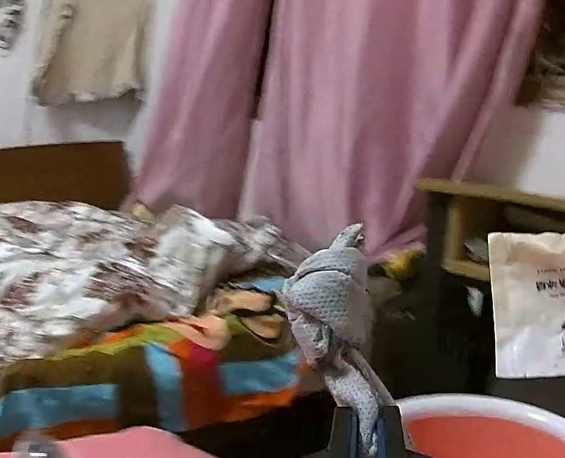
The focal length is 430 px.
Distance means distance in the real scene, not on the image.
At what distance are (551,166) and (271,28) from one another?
1.157 metres

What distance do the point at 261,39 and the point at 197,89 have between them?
30.8 centimetres

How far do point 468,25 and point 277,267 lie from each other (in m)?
0.830

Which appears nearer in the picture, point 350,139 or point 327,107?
point 350,139

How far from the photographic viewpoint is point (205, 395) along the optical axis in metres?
0.693

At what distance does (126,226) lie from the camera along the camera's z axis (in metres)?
1.440

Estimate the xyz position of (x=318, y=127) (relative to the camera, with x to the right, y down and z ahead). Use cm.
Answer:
(10.6, -32.4, 132.3)

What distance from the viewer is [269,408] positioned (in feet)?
2.447

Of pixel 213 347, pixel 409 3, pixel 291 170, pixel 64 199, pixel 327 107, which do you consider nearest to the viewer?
pixel 213 347

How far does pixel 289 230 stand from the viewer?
59.24 inches

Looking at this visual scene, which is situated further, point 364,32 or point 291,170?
point 291,170

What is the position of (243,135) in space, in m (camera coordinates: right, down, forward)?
(-0.161, -0.370, 1.654)

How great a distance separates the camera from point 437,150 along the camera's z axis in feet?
2.995

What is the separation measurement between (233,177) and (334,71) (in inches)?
25.22

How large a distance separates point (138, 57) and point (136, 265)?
78.28 inches

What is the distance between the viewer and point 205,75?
154.4 cm

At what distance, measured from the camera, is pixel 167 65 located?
1829mm

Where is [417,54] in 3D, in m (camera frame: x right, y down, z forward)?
(0.340, -0.491, 1.056)

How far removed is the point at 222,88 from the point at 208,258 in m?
0.805

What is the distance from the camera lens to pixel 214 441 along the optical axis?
727mm

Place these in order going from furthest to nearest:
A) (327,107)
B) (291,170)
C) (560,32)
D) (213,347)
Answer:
(291,170)
(327,107)
(560,32)
(213,347)

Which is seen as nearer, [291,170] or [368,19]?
[368,19]

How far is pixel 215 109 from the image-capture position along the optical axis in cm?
158.8
